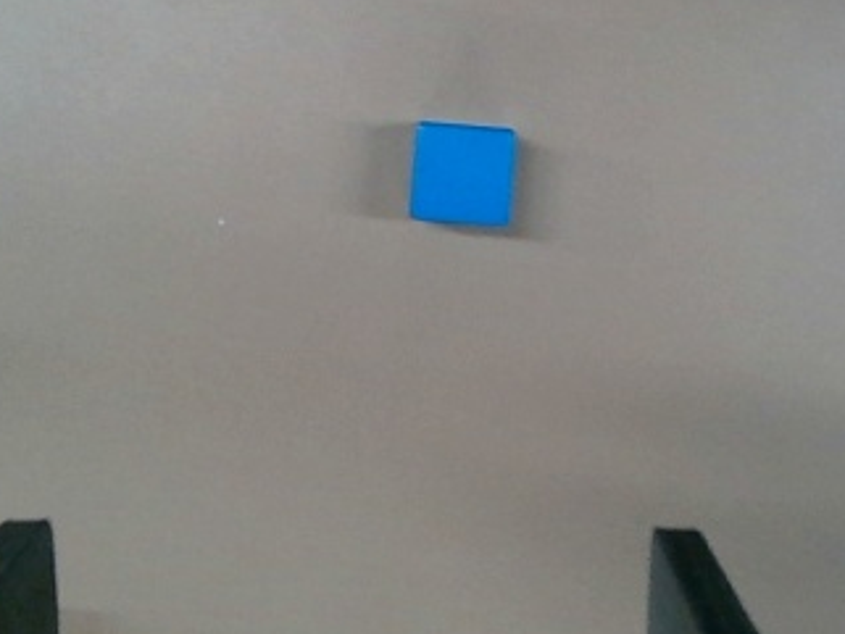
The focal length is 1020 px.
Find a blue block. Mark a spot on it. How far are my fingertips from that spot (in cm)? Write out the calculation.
Where the fingertips would meet: at (363, 553), depth ~ 16.4 cm
Blue block: at (461, 164), depth ~ 51.6 cm
Forward = object depth - fingertip depth = 51.6 - 16.4 = 35.2 cm
Right of the fingertips ~ 2.7 cm
Down from the fingertips ~ -6.9 cm
Straight-line distance = sqrt(forward**2 + right**2 + down**2) = sqrt(35.2**2 + 2.7**2 + (-6.9)**2) = 36.0 cm
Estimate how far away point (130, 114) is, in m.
0.560
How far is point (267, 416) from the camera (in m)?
0.568
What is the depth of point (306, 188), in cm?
56.2
